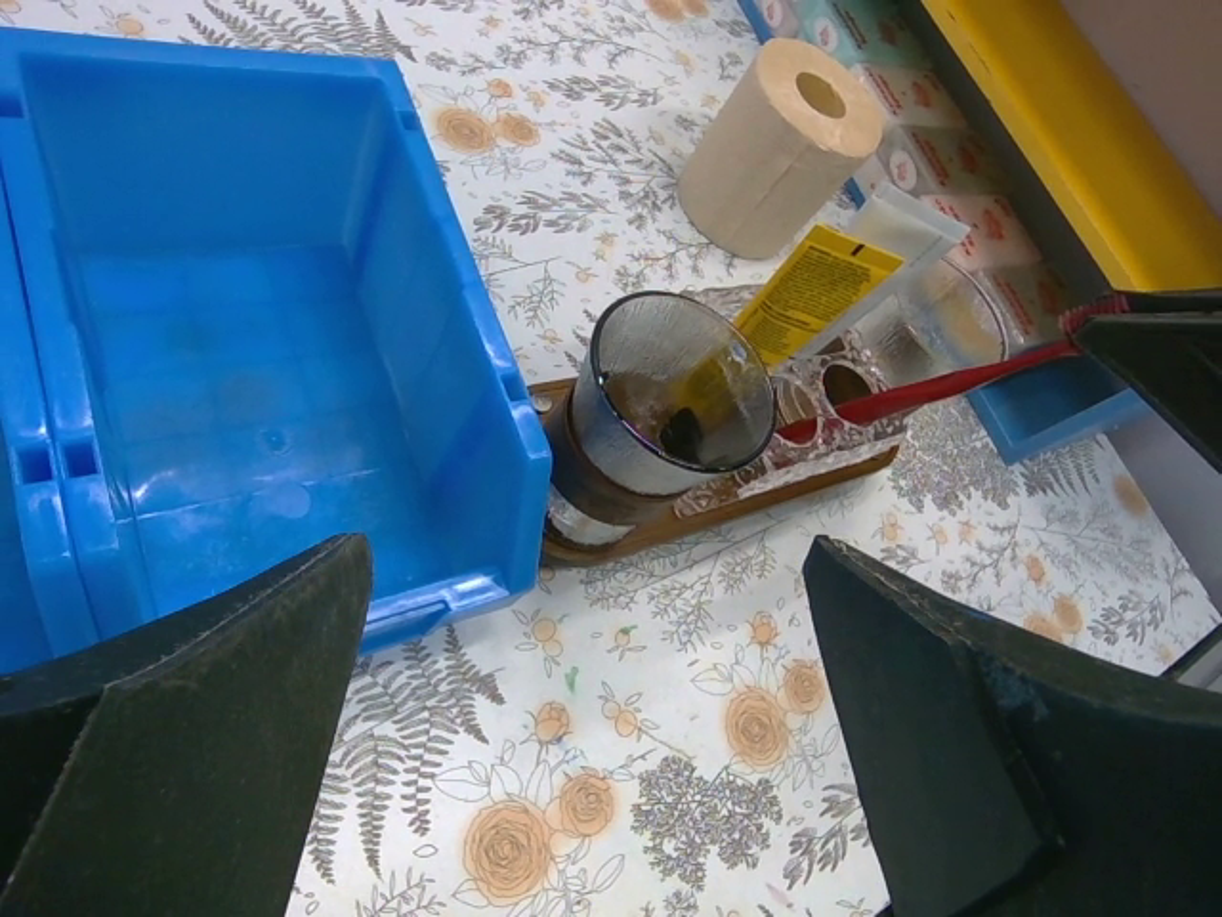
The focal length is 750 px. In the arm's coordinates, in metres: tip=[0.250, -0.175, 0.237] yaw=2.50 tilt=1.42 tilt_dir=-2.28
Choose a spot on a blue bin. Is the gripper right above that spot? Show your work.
Blue bin: pixel (277, 363)
Where the gripper would land: (375, 735)
Error right in the picture ≈ -0.076 m
Error up in the picture ≈ 0.168 m
Picture right, in the arm's axes = (cos(yaw), sin(yaw)) = (cos(2.50), sin(2.50)) = (-0.801, 0.598)
Picture up, in the arm's axes = (-sin(yaw), cos(yaw)) = (-0.598, -0.801)
Move = error right * picture right + error up * picture up = -0.076 * (-0.801, 0.598) + 0.168 * (-0.598, -0.801) = (-0.040, -0.180) m
Target = tip + move = (0.250, -0.175) + (-0.040, -0.180) = (0.210, -0.355) m
Distance to move = sqrt((-0.040)^2 + (-0.180)^2) = 0.184 m
Lined up (within 0.02 m)? 0.184 >= 0.02, so no
